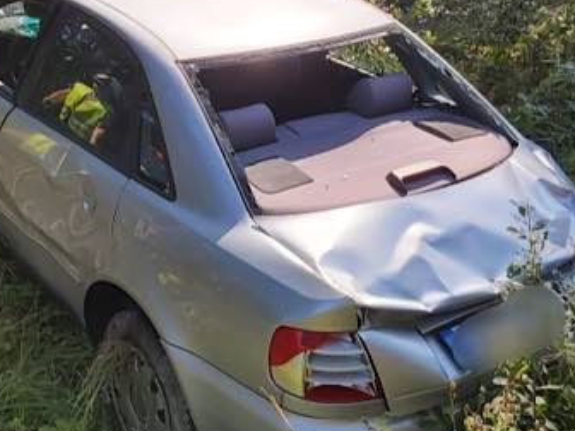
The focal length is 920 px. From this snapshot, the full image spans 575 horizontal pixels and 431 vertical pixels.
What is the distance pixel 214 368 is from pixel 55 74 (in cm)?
143

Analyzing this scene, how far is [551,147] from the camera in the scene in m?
4.27

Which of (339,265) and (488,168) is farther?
(488,168)

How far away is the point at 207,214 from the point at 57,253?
894mm

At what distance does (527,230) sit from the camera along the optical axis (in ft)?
8.91

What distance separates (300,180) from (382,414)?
0.81 metres

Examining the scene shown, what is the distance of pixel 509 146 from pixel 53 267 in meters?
1.73

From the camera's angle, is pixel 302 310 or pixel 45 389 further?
pixel 45 389

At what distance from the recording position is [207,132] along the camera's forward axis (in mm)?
2859

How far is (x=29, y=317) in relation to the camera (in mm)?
3831

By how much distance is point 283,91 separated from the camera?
3665 millimetres

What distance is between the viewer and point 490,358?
260 cm

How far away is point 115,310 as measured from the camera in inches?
125

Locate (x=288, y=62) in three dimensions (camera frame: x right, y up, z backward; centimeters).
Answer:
(0, 62, -370)

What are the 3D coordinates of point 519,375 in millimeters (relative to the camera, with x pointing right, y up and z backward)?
(622, -427, -2505)

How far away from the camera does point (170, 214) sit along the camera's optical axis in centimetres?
282

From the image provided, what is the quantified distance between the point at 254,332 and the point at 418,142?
3.53ft

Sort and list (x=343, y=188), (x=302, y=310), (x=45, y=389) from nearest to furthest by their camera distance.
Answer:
(x=302, y=310) → (x=343, y=188) → (x=45, y=389)

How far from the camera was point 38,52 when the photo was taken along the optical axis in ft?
11.6

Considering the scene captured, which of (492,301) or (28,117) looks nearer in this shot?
(492,301)

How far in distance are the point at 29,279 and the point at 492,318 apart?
2.13 meters

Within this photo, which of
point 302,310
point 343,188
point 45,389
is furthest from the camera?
point 45,389

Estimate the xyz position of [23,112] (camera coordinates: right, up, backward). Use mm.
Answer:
(-1034, 406, -3556)
